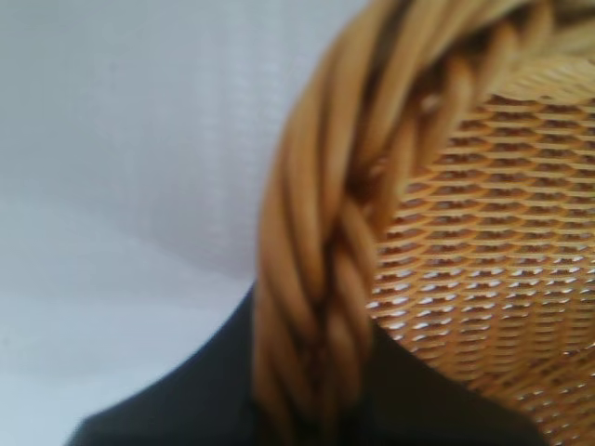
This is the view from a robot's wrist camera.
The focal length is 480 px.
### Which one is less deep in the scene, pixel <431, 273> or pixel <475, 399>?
Pixel <475, 399>

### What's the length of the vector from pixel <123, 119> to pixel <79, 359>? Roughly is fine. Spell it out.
Ninety-eight millimetres

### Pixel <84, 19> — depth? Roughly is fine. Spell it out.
One hundred fifty-six millimetres

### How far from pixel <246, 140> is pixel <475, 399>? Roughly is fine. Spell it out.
One hundred thirty-seven millimetres

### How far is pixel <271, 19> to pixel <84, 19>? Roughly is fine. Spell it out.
Sixty-two millimetres

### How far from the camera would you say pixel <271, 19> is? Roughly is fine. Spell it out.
One hundred seventy-two millimetres

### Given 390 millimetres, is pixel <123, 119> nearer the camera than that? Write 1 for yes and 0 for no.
1

